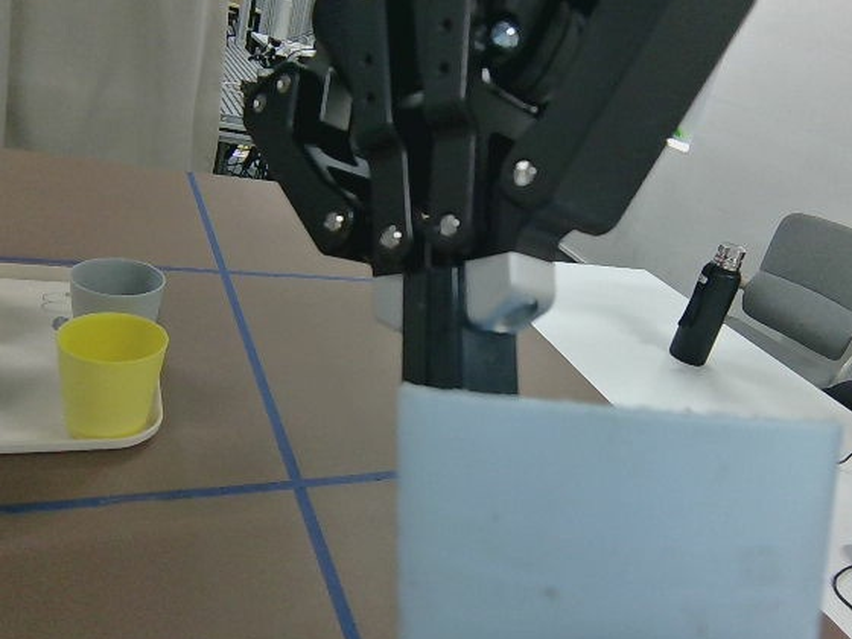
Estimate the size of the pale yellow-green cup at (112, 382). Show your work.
Physical size ≈ 9.9 cm
Edge pixels: (112, 312), (112, 437)
Size in the image = 437 − 312 = 125 px
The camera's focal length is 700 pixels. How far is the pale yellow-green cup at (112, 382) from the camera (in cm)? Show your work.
Distance = focal length × physical size / size in the image = 700 × 9.9 / 125 = 55.4 cm
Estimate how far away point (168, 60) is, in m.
1.620
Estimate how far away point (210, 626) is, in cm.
43.4
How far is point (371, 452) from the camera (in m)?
0.635
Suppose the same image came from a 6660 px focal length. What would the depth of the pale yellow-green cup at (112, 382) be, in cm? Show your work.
Distance = focal length × physical size / size in the image = 6660 × 9.9 / 125 = 527.5 cm
